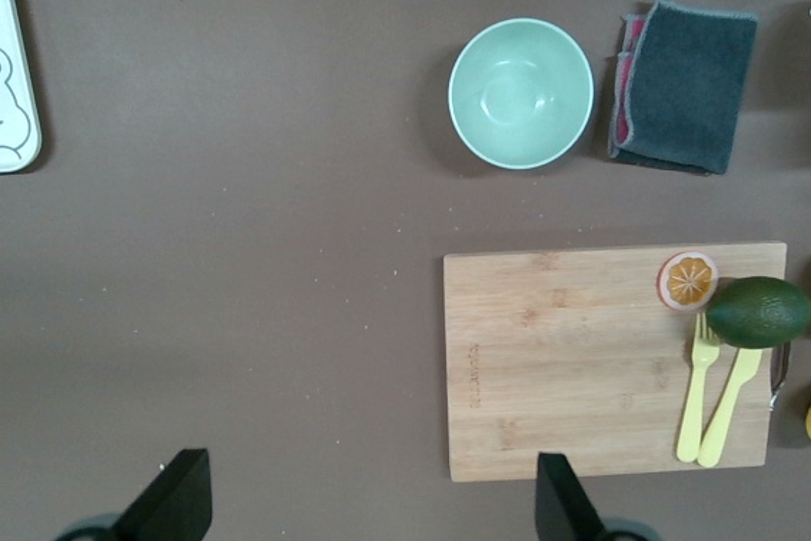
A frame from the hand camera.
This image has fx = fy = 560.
what is distance of the orange slice to the camera
Report lengths in millimetres. No need to be exact.
=> 526 mm
How far does the camera sit from the cutting board located at (x=569, y=351), in millimetres? No need to be exact.
=> 543 mm
From this vantage point, how far off is the green bowl located at (x=521, y=79), in millimetres? No need to be exact.
=> 489 mm
Estimate the green bowl located at (x=521, y=79)'s real width, not how big it looks in the image. Report lengths in millimetres. No need to be exact.
=> 119 mm
width of the orange slice, in millimetres? No need to be exact.
=> 55 mm
